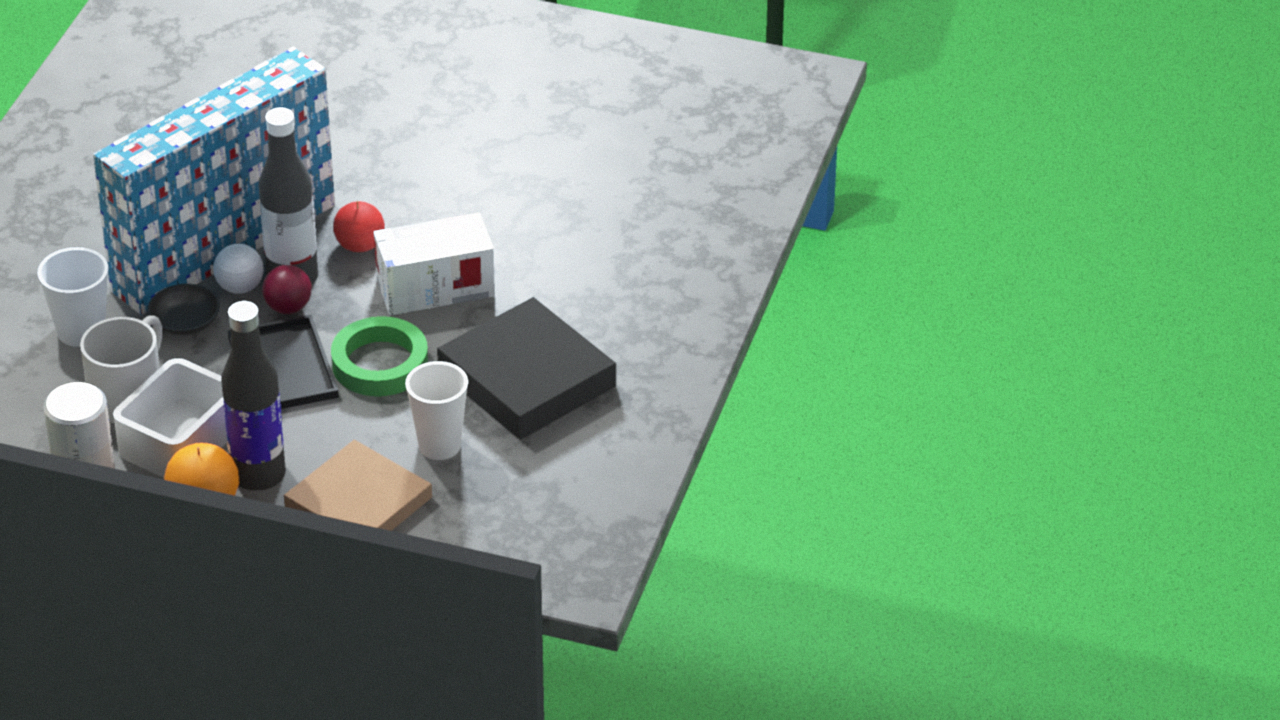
### Report the point-to-point distance between the ball located at [238, 268] and the box located at [360, 489]. In metres, please.
0.4 m

### In this picture, how far from the camera is the ball located at [238, 268] in metres?
4.0 m

### Give me the depth of the box located at [360, 489]. In metres, please.
3.8 m

### Compute the norm of the vector from the surface at [184, 473] to the surface at [285, 173]. In metres, please.
0.4 m

### depth from camera for the surface at [440, 6]
In metres, please.
4.5 m

### How far off is the surface at [737, 462] from whoever took this picture in metres?
5.2 m

